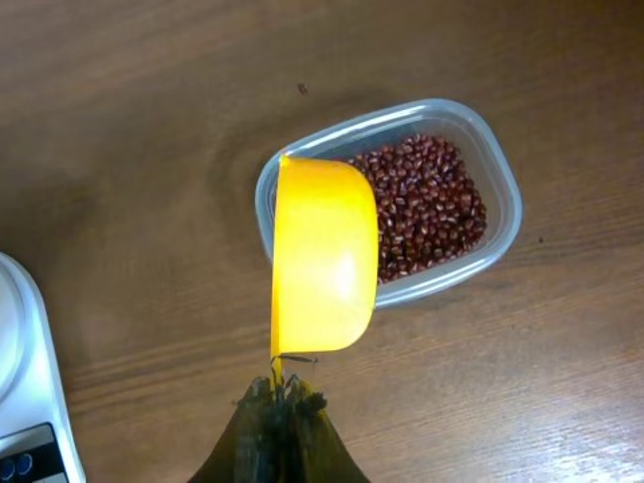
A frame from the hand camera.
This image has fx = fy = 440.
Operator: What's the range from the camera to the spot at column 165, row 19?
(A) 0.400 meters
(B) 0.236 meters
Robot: A
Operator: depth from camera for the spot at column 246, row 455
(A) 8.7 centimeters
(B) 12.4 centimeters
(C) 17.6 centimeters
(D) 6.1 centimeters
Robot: D
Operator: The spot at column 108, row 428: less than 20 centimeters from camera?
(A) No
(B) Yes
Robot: A
